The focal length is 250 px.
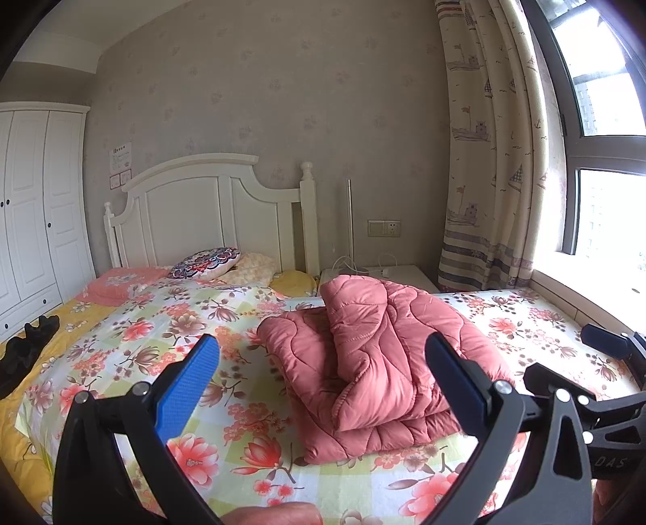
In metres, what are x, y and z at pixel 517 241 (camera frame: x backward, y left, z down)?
(-0.612, -0.629, -0.073)

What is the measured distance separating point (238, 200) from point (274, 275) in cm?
45.2

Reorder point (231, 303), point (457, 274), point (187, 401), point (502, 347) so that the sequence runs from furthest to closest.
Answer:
point (457, 274), point (231, 303), point (502, 347), point (187, 401)

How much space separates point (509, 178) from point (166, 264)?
5.964ft

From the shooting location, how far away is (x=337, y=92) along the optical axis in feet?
3.650

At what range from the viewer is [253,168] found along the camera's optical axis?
4.074 ft

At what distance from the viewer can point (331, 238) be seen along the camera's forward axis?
133.1 cm

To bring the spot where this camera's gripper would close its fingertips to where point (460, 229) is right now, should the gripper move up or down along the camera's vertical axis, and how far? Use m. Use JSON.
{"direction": "up", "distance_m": 0.189}

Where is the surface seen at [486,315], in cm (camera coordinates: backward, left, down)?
(-49.7, -40.1, 12.4)

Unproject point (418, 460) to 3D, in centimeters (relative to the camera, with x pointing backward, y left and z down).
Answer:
(-20.8, -11.5, 23.3)

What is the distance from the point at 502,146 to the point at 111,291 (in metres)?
1.896

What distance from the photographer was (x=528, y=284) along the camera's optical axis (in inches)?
23.57

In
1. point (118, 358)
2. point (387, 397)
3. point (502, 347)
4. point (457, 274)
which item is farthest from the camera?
point (457, 274)

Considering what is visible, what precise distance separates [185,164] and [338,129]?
89.8 cm

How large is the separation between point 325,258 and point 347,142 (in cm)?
64.2

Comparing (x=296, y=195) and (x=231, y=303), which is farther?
(x=296, y=195)

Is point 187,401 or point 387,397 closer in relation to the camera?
point 187,401

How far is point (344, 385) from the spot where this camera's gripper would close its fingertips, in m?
0.149

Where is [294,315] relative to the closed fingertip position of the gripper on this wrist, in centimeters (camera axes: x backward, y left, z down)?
(-26.6, 4.4, 4.8)

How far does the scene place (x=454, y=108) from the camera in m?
0.891

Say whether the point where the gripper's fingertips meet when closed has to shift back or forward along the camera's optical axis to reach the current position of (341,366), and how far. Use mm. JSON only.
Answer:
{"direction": "forward", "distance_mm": 110}

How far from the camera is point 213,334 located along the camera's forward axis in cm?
44.9

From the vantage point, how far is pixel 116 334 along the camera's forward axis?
14.96 inches

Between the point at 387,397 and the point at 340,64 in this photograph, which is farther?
the point at 340,64

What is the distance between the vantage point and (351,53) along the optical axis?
3.382 feet

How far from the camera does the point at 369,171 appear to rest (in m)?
1.227

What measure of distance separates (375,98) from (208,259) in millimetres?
1196
